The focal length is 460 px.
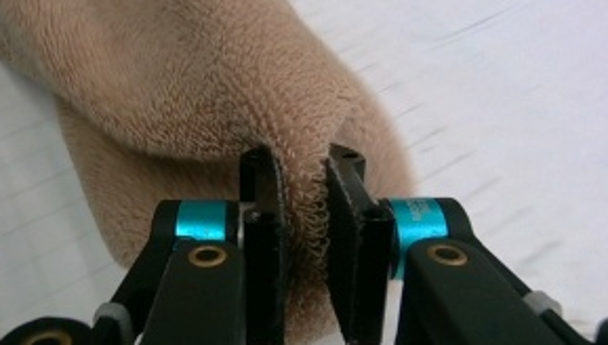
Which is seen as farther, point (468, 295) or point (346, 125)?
point (346, 125)

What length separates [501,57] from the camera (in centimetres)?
30.0

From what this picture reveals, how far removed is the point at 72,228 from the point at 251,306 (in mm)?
160

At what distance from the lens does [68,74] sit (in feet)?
0.459

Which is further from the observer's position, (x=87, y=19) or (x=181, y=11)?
(x=87, y=19)

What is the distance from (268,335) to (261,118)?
0.045 m

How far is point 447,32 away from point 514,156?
100 millimetres

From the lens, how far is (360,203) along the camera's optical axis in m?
0.083

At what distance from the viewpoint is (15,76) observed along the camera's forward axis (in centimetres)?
25.0

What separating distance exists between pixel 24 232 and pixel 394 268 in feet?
0.616

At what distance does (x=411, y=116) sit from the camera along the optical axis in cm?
26.5

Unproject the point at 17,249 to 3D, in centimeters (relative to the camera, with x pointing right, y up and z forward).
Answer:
(-13.0, -3.5, 19.5)

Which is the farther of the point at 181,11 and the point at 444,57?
the point at 444,57

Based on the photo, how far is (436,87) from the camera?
11.03 inches

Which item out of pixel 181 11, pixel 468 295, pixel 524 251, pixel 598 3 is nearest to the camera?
pixel 468 295

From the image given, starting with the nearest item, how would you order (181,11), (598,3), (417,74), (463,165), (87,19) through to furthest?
1. (181,11)
2. (87,19)
3. (463,165)
4. (417,74)
5. (598,3)

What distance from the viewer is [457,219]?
0.274 feet

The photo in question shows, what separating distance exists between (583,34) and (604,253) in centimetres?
16.4

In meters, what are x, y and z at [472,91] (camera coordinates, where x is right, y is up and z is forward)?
(0.098, 0.048, 0.281)

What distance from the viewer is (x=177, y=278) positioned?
0.064 meters

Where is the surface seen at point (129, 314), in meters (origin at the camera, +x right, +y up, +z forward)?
(-0.026, -0.021, 0.065)

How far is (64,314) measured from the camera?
182 mm

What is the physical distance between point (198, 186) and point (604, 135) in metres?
0.241
